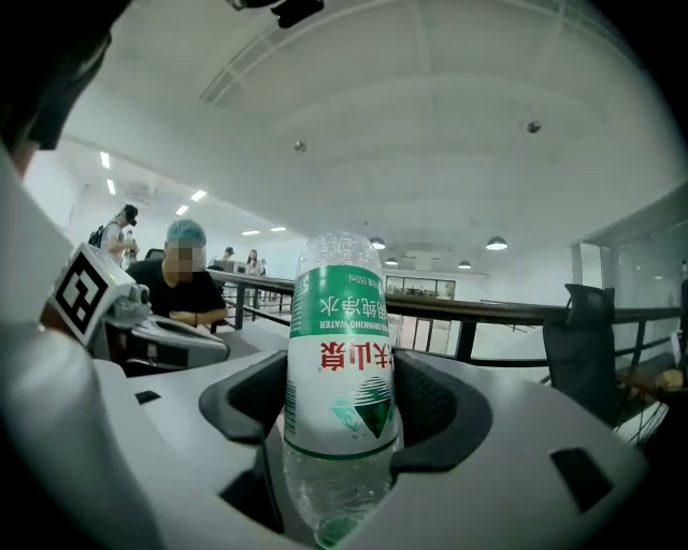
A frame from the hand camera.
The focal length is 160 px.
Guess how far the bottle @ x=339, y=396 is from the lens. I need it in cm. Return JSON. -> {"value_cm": 6.0}
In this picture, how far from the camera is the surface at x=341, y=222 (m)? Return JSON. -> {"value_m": 5.200}
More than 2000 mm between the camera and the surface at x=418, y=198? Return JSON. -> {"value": true}
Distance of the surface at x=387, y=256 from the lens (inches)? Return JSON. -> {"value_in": 269.0}
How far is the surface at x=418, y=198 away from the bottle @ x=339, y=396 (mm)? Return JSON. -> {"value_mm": 4698}
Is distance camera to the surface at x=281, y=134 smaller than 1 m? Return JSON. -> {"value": false}
